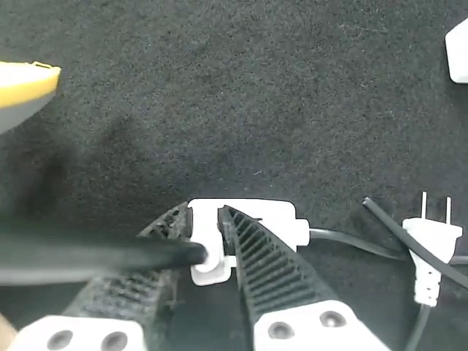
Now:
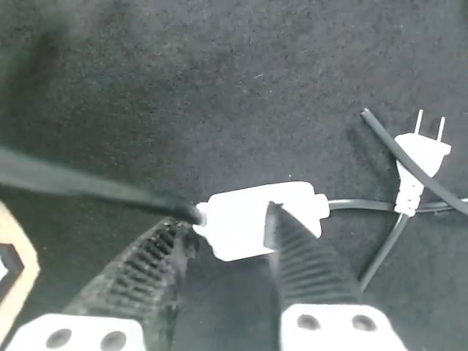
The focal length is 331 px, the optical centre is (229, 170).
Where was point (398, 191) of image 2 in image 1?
[415, 278]
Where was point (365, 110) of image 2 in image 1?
[366, 198]
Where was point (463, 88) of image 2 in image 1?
[464, 164]
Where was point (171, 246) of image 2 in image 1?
on the gripper
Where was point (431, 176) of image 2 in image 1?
[446, 262]
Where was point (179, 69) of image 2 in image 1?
[181, 174]
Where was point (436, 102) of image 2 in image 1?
[439, 180]
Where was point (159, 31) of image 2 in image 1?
[159, 140]
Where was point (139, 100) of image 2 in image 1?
[143, 207]
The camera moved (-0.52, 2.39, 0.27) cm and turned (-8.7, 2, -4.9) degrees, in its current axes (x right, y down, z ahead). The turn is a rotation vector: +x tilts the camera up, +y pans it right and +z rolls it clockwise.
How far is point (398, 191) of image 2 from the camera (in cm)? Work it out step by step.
Same point in image 1: (415, 278)
Lens distortion: small
With the camera's turn undone = (415, 278) rotated by (8.7, -2, 4.9) degrees = (386, 237)
Shift in y = 237 - 191 = 46 px
Pixels from centre = 237 - 170 = 67 px
Depth = (focal length × move down - pixels from centre × move ahead) / shift = (331 × 2.39 - 67 × 0.27) / 46 = (791.09 - 18.09) / 46 = 773 / 46 = 16.8 cm
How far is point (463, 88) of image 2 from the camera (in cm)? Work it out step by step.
Same point in image 1: (464, 164)
Lens distortion: small
With the camera's turn undone = (464, 164) rotated by (8.7, -2, 4.9) degrees = (451, 133)
Shift in y = 133 - 88 = 45 px
Pixels from centre = 133 - 170 = -37 px
Depth = (focal length × move down - pixels from centre × move ahead) / shift = (331 × 2.39 - (-37) × 0.27) / 45 = (791.09 - (-9.99)) / 45 = 801.08 / 45 = 17.8 cm
